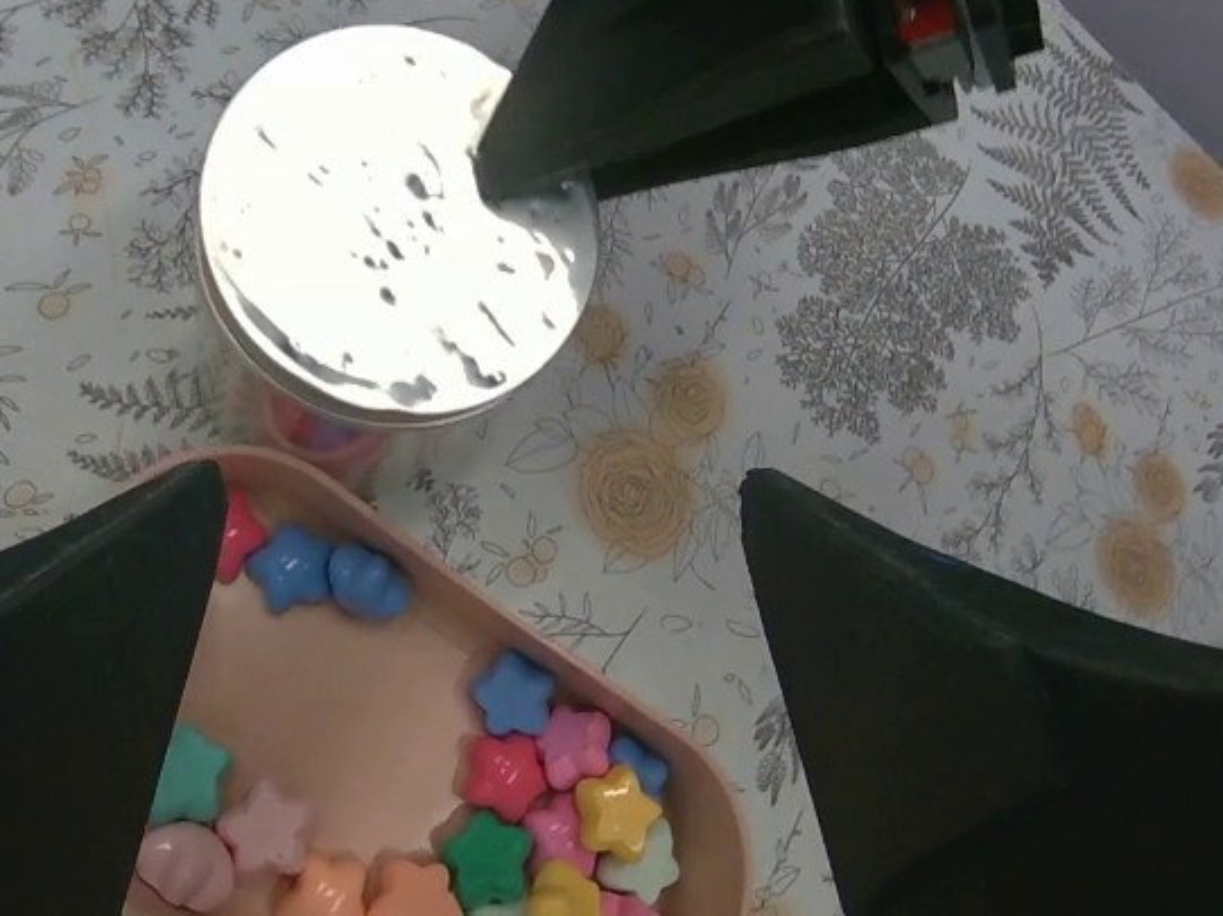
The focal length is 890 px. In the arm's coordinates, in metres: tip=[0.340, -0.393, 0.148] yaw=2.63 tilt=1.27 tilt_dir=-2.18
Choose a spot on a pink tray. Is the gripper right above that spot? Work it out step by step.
Pink tray: at (374, 758)
Going straight down, the gripper lands at: (369, 575)
Error right in the picture: about 0.008 m
Error up in the picture: about -0.046 m
Picture right, in the arm's axes = (cos(yaw), sin(yaw)) = (cos(2.63), sin(2.63)) = (-0.872, 0.490)
Picture up, in the arm's axes = (-sin(yaw), cos(yaw)) = (-0.490, -0.872)
Move = error right * picture right + error up * picture up = 0.008 * (-0.872, 0.490) + (-0.046) * (-0.490, -0.872) = (0.016, 0.044) m
Target = tip + move = (0.340, -0.393) + (0.016, 0.044) = (0.356, -0.349) m
Distance to move = sqrt(0.016^2 + 0.044^2) = 0.047 m
Lined up (within 0.02 m)? 0.047 >= 0.02, so no
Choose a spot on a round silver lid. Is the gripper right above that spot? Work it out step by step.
Round silver lid: at (394, 299)
Going straight down, the gripper lands at: (369, 575)
Error right in the picture: about -0.013 m (measured in the arm's xy plane; from this camera angle, the point appears right of the landing spot)
Error up in the picture: about 0.041 m
Picture right, in the arm's axes = (cos(yaw), sin(yaw)) = (cos(2.63), sin(2.63)) = (-0.872, 0.490)
Picture up, in the arm's axes = (-sin(yaw), cos(yaw)) = (-0.490, -0.872)
Move = error right * picture right + error up * picture up = -0.013 * (-0.872, 0.490) + 0.041 * (-0.490, -0.872) = (-0.009, -0.042) m
Target = tip + move = (0.340, -0.393) + (-0.009, -0.042) = (0.331, -0.435) m
Distance to move = sqrt((-0.009)^2 + (-0.042)^2) = 0.043 m
Lined up (within 0.02 m)? 0.043 >= 0.02, so no
